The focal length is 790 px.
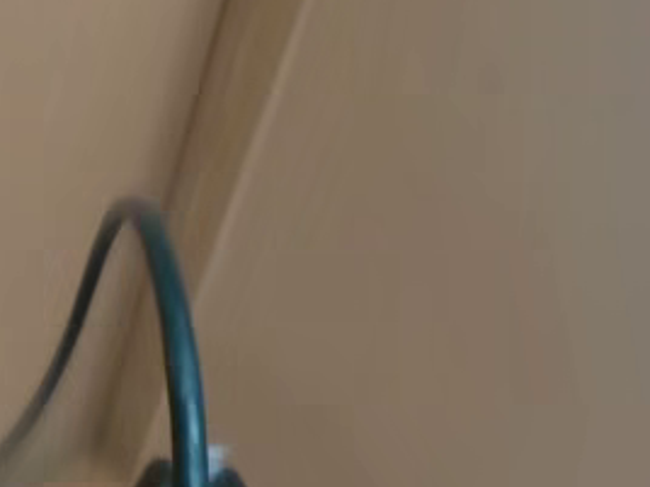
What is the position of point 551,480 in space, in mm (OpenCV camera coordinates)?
(137, 147, 519)

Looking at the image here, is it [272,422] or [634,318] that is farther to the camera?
[272,422]

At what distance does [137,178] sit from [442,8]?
0.260 m

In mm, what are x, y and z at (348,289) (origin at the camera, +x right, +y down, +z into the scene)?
(13, 32, 566)

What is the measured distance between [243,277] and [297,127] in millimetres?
129

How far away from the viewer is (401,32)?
20.12 inches

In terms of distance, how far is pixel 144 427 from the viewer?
28.58 inches

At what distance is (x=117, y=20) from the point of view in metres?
0.485

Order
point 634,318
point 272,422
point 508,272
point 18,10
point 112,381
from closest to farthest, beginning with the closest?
point 18,10, point 634,318, point 508,272, point 272,422, point 112,381

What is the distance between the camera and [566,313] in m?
0.488

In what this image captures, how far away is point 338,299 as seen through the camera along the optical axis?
0.571 meters

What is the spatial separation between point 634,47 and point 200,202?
12.69 inches

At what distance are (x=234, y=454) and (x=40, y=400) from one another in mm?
173

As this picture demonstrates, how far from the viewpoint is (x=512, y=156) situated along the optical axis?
494 mm

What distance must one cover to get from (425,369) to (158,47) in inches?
11.23

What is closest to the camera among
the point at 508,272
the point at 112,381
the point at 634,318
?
the point at 634,318

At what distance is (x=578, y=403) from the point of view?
496mm

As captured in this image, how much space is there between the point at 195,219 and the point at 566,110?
29.1 cm

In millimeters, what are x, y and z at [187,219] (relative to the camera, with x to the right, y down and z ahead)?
(-113, -20, 631)

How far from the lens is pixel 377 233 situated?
543 millimetres

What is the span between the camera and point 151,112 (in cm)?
57.1

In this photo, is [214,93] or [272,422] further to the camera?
[272,422]

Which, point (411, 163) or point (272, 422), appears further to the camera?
point (272, 422)
